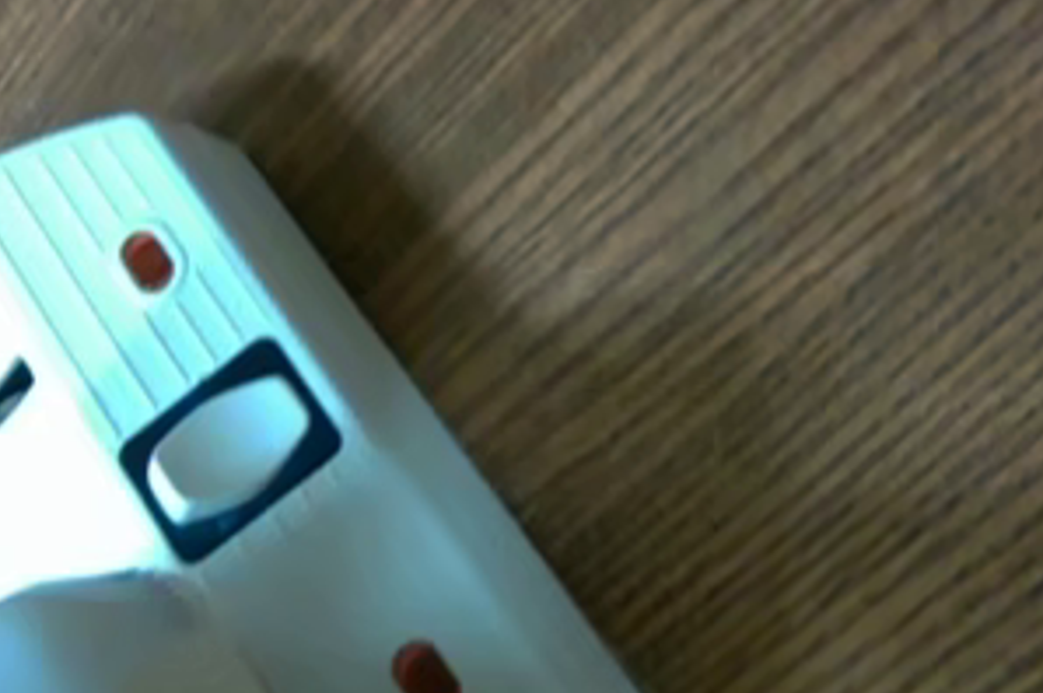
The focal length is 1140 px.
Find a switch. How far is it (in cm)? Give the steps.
Location: (229, 446)
Edge pixels: (154, 498), (300, 401)
Span in the image = √((300 − 154)² + (498 − 401)²) = 175 px
Actual span ≈ 1.8 cm
Depth = focal length × actual span ÷ span in the image = 1140 × 1.8 ÷ 175 = 11.7 cm
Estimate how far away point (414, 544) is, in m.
0.110
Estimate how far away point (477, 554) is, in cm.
11.1
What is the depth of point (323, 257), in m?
0.135
